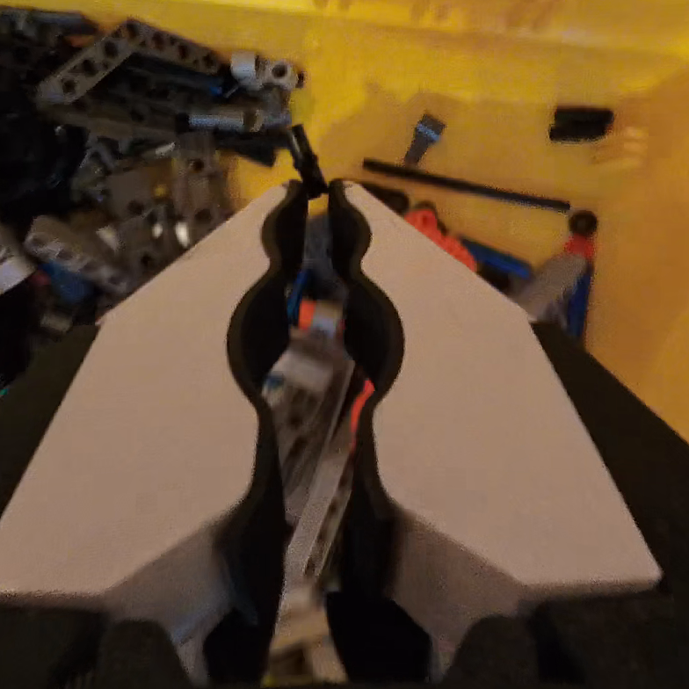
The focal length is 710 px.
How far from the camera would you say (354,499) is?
8.2 cm

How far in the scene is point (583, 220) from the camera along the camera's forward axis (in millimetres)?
213

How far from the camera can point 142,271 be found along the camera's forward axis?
201mm

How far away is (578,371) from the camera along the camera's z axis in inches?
3.54

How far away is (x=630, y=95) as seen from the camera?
19.1cm

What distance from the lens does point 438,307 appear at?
99mm

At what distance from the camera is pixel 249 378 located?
101 mm
